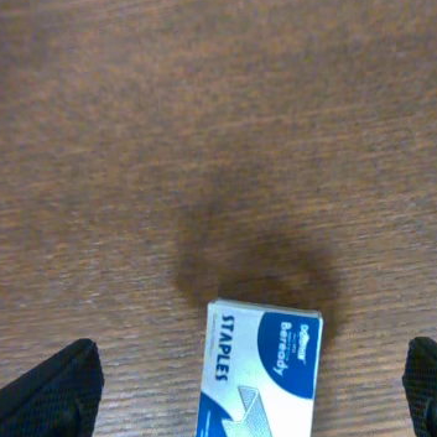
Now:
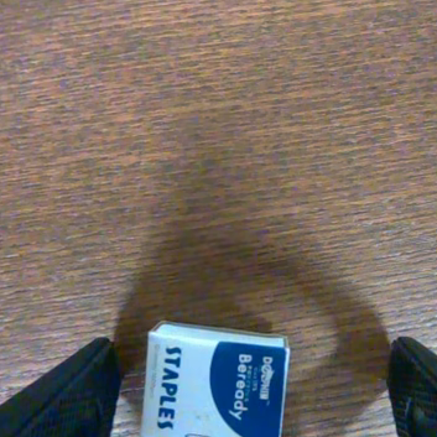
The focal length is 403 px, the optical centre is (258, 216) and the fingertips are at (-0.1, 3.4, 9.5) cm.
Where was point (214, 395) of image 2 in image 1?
[261, 354]
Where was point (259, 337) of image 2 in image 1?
[298, 310]
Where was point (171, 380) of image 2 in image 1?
[226, 342]
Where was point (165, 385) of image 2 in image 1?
[221, 346]
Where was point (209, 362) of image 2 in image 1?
[257, 327]
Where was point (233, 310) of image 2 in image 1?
[276, 289]
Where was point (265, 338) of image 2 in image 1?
[303, 311]
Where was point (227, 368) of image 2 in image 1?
[271, 333]
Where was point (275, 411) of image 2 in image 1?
[310, 369]
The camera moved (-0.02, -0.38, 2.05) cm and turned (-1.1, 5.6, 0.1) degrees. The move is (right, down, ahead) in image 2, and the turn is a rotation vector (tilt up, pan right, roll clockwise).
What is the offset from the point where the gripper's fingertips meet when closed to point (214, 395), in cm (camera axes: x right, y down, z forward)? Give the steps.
Same point in image 1: (261, 354)
Lens distortion: small
Corrected for the turn = (261, 354) rotated by (1.1, -5.6, -0.1) degrees = (222, 346)
Parallax in y = 346 − 395 = -49 px
Pixels from centre = 346 − 216 = 130 px
Depth = (focal length × move down − pixels from centre × move ahead) / parallax = (403 × (-0.38) − 130 × 2.05) / (-49) = (-153.14 − 266.5) / (-49) = -419.64 / (-49) = 8.6 cm
Right of the camera = (x − centre x) × depth / focal length = (214 − 258) × 8.6 / 403 = -0.9 cm
Down from the camera = (y − centre y) × depth / focal length = (395 − 216) × 8.6 / 403 = 3.8 cm
Offset = (right, down, depth) − fingertips = (-0.9, 3.8, 8.6) − (-0.1, 3.4, 9.5) = (-0.8, 0.4, -0.9) cm
Between the fingers? yes
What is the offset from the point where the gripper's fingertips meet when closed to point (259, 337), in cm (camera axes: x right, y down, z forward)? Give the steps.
Same point in image 1: (298, 310)
Lens distortion: small
Corrected for the turn = (298, 310) rotated by (1.1, -5.6, -0.1) degrees = (259, 301)
Parallax in y = 301 − 337 = -36 px
Pixels from centre = 301 − 216 = 85 px
Depth = (focal length × move down − pixels from centre × move ahead) / parallax = (403 × (-0.38) − 85 × 2.05) / (-36) = (-153.14 − 174.25) / (-36) = -327.39 / (-36) = 9.1 cm
Right of the camera = (x − centre x) × depth / focal length = (259 − 258) × 9.1 / 403 = 0.0 cm
Down from the camera = (y − centre y) × depth / focal length = (337 − 216) × 9.1 / 403 = 2.7 cm
Offset = (right, down, depth) − fingertips = (0.0, 2.7, 9.1) − (-0.1, 3.4, 9.5) = (0.1, -0.7, -0.4) cm
Between the fingers? yes
